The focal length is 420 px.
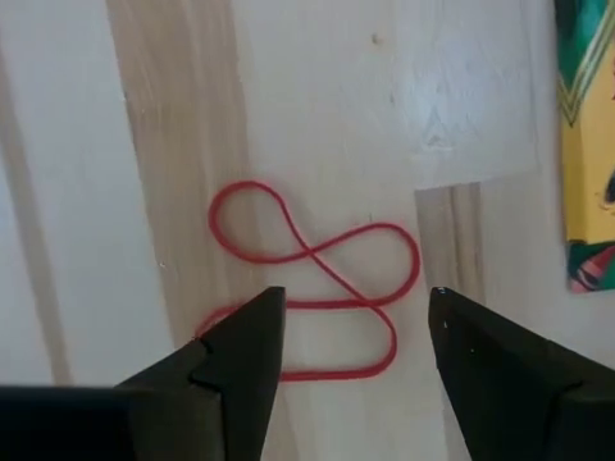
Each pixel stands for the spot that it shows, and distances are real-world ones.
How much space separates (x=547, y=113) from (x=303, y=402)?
0.421 ft

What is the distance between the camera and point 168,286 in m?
0.14

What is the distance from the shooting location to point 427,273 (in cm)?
14.1

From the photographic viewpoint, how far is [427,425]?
147 mm

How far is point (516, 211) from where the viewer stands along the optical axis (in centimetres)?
13.8

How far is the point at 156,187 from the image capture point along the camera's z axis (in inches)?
5.45

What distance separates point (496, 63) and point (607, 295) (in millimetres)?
88

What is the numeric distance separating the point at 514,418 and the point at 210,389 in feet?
0.16

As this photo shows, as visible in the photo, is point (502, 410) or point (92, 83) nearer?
point (502, 410)

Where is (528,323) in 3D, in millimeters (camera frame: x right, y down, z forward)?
(77, 32, 142)

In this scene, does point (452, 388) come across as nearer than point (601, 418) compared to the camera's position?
No

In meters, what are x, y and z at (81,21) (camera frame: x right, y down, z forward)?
(-0.072, -0.066, 0.133)

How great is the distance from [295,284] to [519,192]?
8.1 cm

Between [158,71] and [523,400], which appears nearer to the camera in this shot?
[523,400]

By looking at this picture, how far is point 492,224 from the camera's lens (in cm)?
13.8

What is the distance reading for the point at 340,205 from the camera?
0.14 m

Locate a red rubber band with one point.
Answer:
(311, 301)

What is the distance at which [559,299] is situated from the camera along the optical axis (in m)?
0.14
